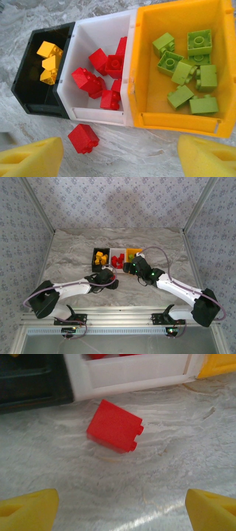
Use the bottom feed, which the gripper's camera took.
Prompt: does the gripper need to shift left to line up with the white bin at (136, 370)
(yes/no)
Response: No.

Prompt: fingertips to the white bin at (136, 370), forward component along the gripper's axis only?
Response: 6 centimeters ahead.

